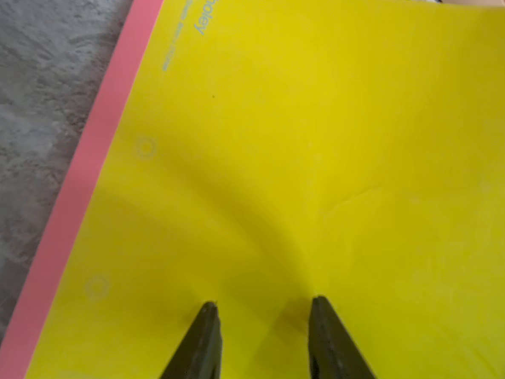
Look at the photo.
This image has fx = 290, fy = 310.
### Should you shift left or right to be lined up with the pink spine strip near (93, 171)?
Left for the pink spine strip near (93, 171).

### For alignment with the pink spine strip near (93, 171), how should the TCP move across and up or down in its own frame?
The gripper should go 6cm left and 3cm up.

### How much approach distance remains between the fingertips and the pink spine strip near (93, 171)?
Approximately 3cm.

